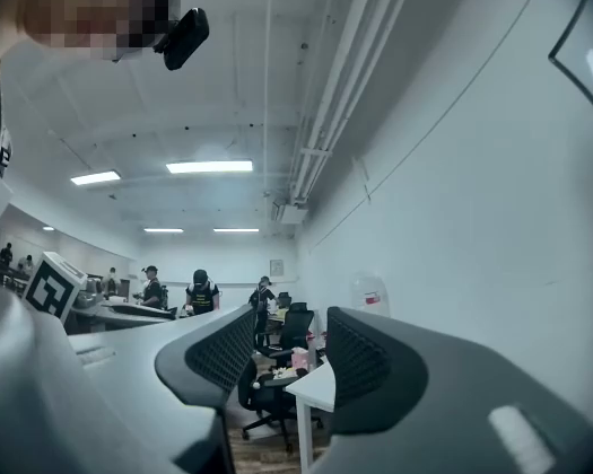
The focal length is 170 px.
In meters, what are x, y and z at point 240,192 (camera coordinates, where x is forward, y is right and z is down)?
(3.680, -1.282, -1.005)

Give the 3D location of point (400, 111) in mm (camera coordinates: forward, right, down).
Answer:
(1095, 882, -1042)

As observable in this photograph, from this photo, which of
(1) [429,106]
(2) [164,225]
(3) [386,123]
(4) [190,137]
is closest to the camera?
(1) [429,106]

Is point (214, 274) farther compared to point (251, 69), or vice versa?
point (214, 274)

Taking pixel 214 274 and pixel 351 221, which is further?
pixel 214 274

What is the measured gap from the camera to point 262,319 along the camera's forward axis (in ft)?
9.77

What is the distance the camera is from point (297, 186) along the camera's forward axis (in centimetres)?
254.4

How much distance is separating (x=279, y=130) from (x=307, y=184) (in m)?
0.97

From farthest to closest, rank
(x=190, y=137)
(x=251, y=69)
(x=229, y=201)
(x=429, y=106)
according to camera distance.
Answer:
(x=229, y=201), (x=190, y=137), (x=251, y=69), (x=429, y=106)

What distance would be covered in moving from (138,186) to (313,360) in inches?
188.87

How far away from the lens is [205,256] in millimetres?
5046

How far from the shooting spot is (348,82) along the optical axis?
40.82 inches

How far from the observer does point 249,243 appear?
5455 millimetres

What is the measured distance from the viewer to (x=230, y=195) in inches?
148.83

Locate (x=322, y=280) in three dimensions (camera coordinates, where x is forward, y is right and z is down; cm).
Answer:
(326.5, 50.3, 84.6)

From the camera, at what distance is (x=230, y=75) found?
149.0 cm

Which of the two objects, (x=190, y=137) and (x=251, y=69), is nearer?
(x=251, y=69)

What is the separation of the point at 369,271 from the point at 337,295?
3.702ft

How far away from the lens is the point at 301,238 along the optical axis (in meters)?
5.04

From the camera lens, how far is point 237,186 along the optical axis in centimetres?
348.3

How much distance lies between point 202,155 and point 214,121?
791 millimetres

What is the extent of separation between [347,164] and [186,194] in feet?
11.60

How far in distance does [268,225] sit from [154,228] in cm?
332.4
